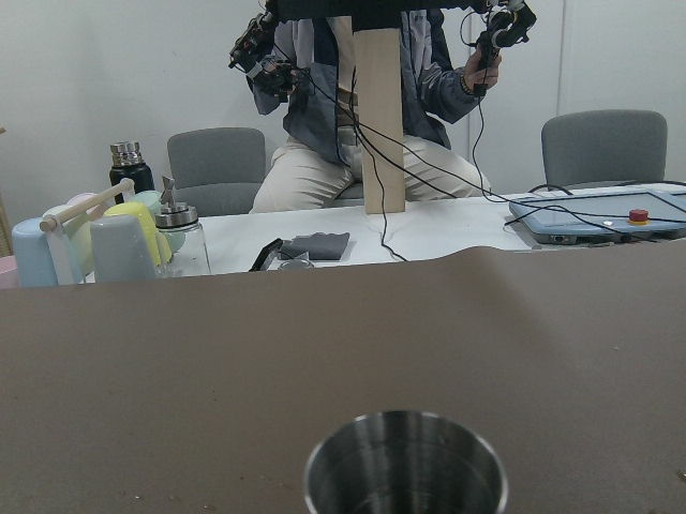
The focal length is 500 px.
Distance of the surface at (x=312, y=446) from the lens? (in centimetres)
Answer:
Maybe 29.7 cm.
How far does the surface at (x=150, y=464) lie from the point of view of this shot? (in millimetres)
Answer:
It's about 292 mm away.
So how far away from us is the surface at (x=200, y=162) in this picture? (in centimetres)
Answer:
Around 224.4 cm.
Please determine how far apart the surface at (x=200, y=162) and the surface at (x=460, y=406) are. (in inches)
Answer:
They're about 83.5 in apart.
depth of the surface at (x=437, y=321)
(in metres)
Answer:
Maybe 0.429 m.
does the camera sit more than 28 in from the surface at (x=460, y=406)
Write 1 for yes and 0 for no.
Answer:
0
